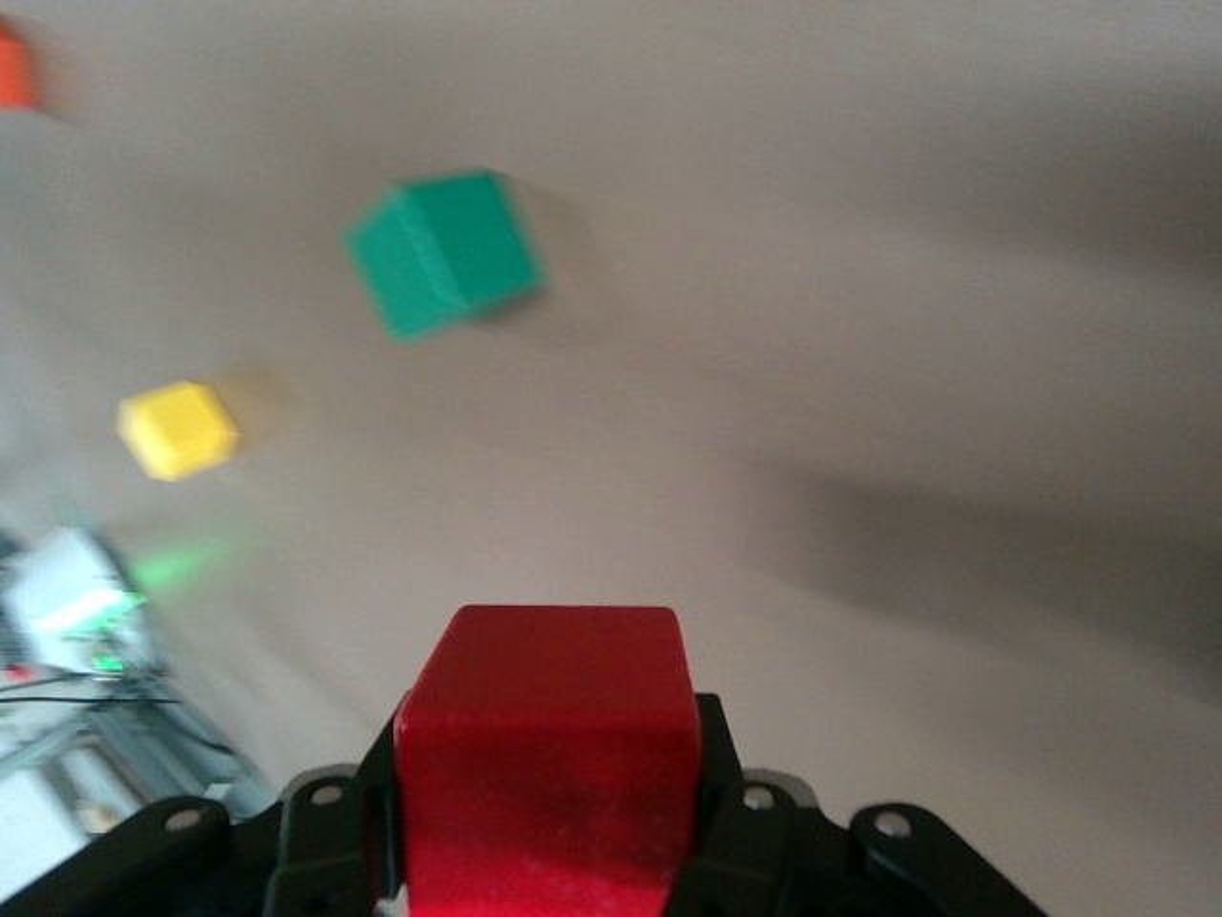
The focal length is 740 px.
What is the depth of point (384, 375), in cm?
40.0
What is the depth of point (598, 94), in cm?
25.4
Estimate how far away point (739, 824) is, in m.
0.108
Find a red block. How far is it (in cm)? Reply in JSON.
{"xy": [543, 728], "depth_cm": 12.5}
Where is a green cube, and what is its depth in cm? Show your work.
Position in the image: (443, 251)
Opposite edges: (365, 283), (515, 218)
Size in pixels = √((515 − 365)² + (283 − 218)²) = 163 px
True size ≈ 6.7 cm
Distance from the camera = focal length × true size / size in pixels = 740 × 6.7 / 163 = 30.4 cm
